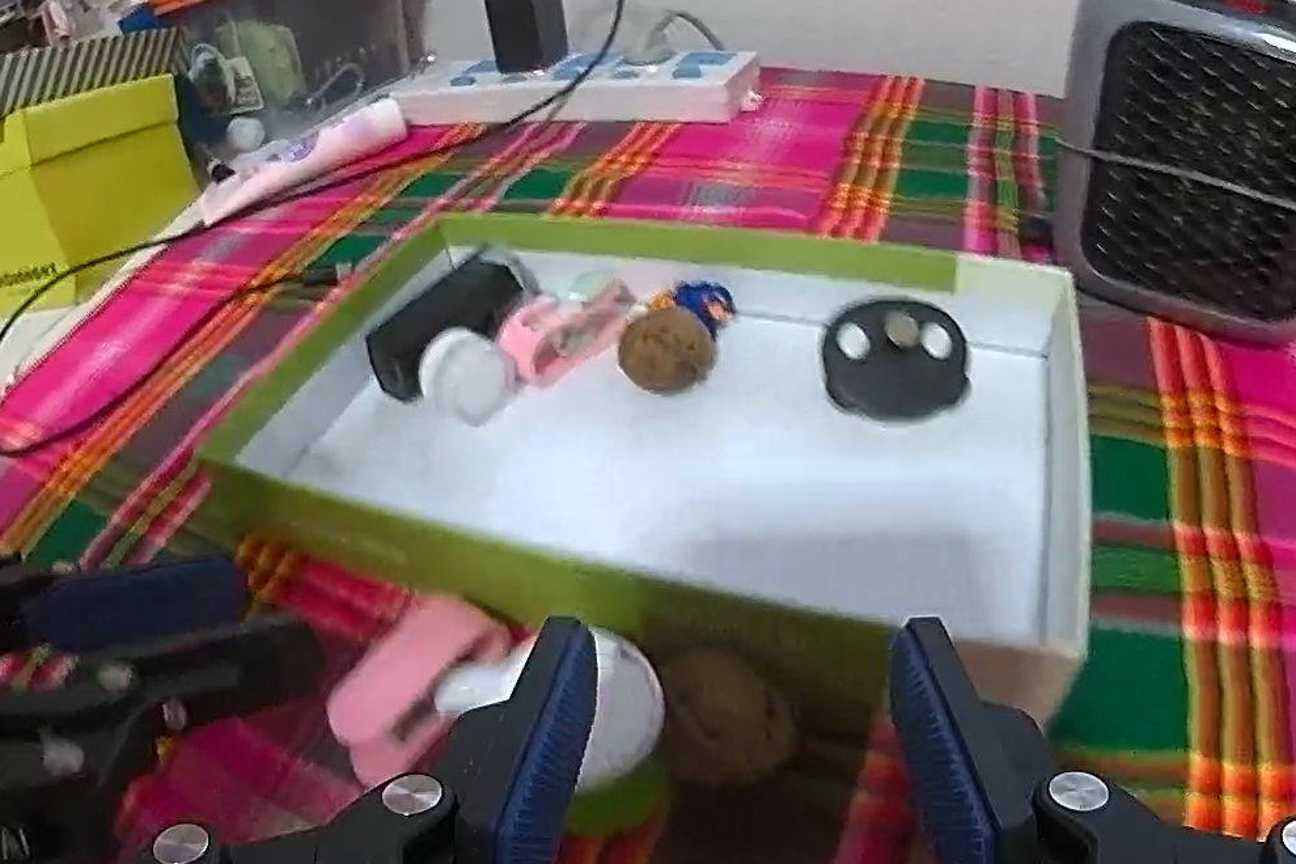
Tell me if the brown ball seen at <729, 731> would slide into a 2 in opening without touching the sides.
Yes.
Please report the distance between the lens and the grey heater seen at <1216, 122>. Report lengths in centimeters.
22.0 cm.
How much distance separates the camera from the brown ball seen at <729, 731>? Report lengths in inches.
5.8 in.
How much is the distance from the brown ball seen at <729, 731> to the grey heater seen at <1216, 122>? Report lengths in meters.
0.240 m.
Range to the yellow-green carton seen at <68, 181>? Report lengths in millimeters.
342 mm.
